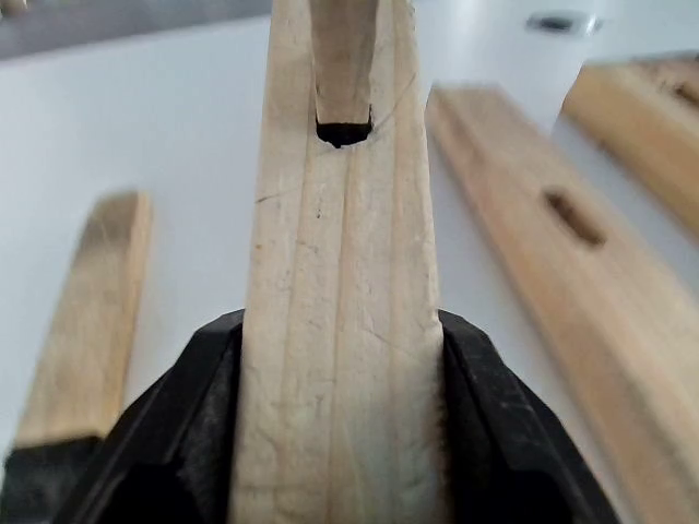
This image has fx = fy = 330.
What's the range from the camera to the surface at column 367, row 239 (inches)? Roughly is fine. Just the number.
3

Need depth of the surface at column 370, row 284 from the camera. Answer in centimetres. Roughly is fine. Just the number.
8

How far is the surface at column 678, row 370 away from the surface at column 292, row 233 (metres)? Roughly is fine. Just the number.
0.11

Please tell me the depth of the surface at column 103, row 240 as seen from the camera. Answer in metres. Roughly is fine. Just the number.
0.15

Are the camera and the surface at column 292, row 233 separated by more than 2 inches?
yes

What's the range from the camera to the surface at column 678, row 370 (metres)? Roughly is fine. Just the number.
0.09

